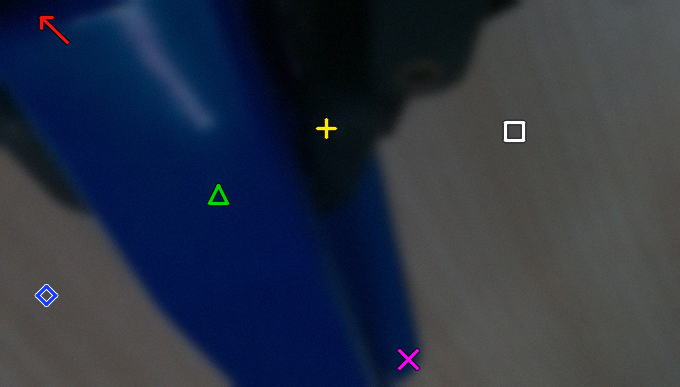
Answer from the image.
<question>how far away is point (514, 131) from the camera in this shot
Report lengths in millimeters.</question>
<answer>Approximately 142 millimeters.</answer>
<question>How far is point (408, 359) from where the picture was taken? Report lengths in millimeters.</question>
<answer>Approximately 167 millimeters.</answer>
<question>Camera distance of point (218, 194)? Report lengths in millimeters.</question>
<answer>Approximately 78 millimeters.</answer>
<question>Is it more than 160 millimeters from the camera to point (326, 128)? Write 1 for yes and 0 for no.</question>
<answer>0</answer>
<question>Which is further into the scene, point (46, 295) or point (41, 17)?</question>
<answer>Point (46, 295).</answer>
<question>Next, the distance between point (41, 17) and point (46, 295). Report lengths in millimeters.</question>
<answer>Approximately 104 millimeters.</answer>
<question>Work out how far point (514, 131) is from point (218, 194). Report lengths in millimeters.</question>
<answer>Approximately 86 millimeters.</answer>
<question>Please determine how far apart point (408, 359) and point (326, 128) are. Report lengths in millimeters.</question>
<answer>Approximately 107 millimeters.</answer>
